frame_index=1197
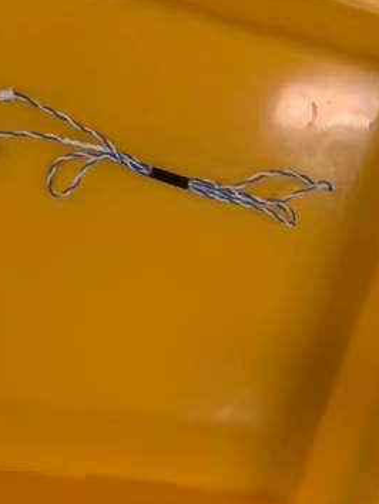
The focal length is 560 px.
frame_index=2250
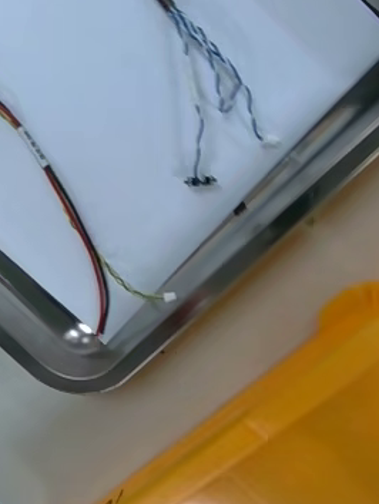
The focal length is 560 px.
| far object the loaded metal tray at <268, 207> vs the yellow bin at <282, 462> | The yellow bin |
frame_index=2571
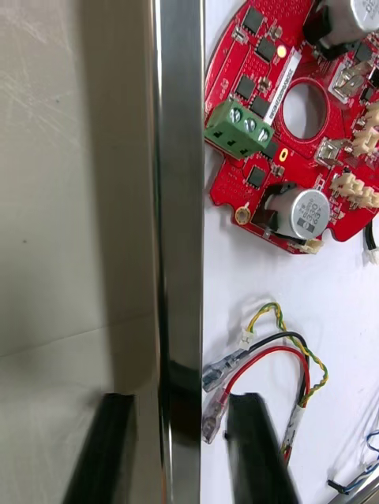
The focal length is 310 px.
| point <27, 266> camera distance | 8 cm |
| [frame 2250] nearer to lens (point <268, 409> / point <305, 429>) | Point <268, 409> |
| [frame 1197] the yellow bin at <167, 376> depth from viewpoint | 32 cm |
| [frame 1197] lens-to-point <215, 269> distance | 31 cm |
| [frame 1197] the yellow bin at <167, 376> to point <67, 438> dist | 7 cm |
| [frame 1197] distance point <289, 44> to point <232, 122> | 5 cm |
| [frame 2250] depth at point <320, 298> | 31 cm |
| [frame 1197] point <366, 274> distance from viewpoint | 34 cm |
